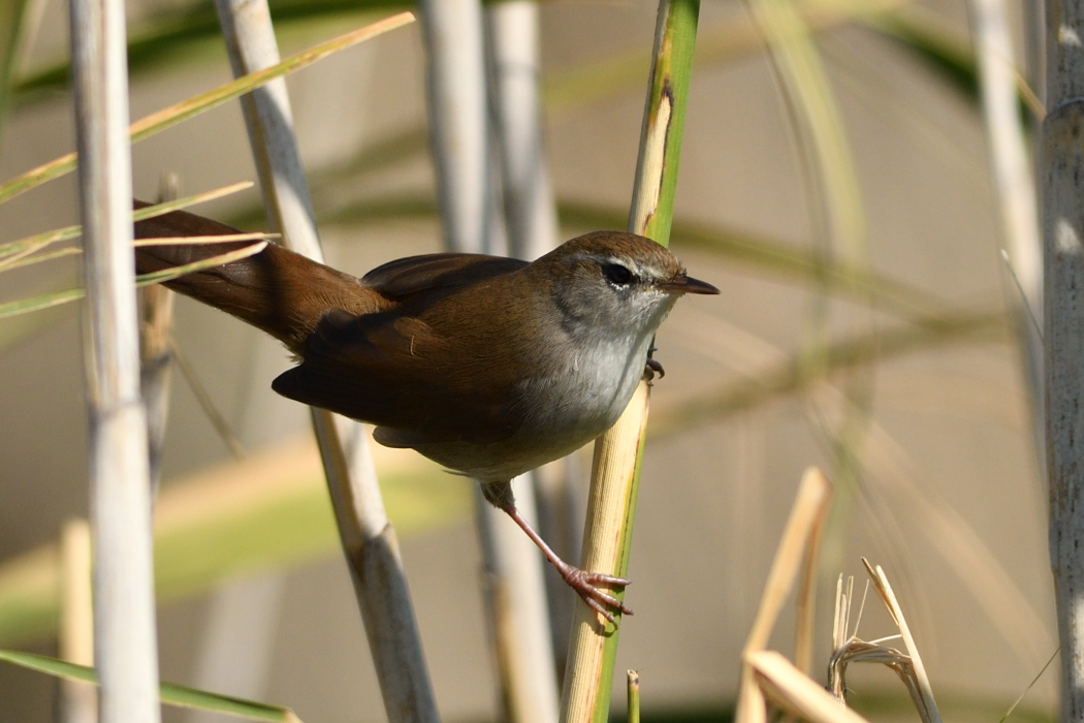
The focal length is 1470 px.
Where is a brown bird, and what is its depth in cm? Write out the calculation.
Location: (456, 346)
Edge pixels: (139, 272), (638, 380)
Apparent span = √((638 − 139)² + (380 − 272)²) = 511 px
True span ≈ 11.2 cm
Distance = focal length × true span ÷ apparent span = 1470 × 11.2 ÷ 511 = 32.2 cm
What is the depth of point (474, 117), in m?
0.310
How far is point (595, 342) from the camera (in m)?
0.322
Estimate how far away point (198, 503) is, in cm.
33.5
